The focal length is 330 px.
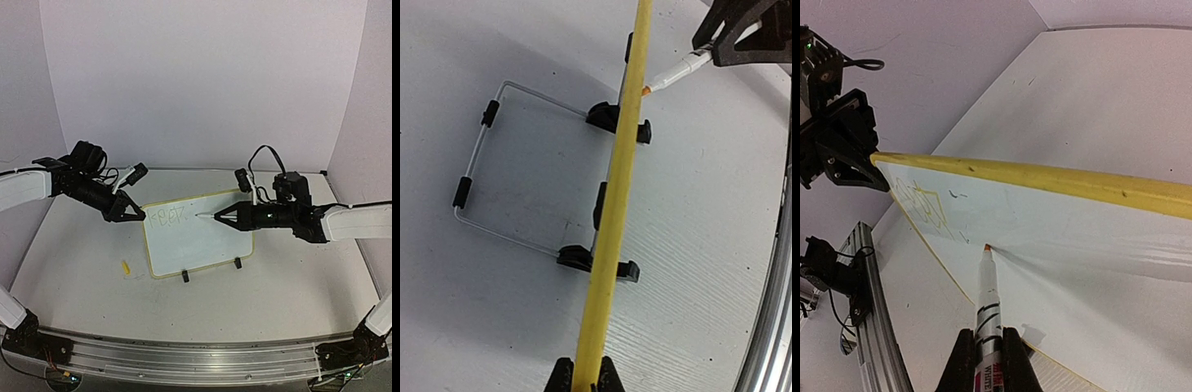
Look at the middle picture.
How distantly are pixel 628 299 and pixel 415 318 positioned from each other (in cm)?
18.9

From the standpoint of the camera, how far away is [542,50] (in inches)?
14.65

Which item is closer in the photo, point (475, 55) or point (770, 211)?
point (475, 55)

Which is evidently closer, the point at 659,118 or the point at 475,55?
the point at 475,55

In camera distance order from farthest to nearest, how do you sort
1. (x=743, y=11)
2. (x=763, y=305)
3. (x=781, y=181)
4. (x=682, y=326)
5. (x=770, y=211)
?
(x=781, y=181), (x=770, y=211), (x=763, y=305), (x=682, y=326), (x=743, y=11)

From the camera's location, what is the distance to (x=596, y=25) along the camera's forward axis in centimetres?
42.5

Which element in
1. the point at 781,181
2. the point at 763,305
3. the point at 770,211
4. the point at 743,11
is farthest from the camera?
the point at 781,181

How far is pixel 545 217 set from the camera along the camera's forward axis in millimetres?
300

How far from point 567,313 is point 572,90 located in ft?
0.784

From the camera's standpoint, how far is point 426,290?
240mm

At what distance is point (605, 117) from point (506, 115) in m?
0.105

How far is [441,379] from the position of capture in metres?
0.218

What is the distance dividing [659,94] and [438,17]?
0.979 ft

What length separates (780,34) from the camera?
18.7 centimetres

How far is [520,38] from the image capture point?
36.9cm

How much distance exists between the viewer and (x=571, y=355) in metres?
0.263

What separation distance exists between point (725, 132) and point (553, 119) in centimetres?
24.8

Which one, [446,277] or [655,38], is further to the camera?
[655,38]

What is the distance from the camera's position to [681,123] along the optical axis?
1.356ft

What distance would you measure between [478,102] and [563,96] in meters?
0.095

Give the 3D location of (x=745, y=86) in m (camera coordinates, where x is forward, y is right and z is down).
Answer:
(0.515, 0.257, -0.189)

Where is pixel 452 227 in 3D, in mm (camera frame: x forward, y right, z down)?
(266, -122, 27)

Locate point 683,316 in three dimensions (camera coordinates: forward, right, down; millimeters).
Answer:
(316, 89, 122)
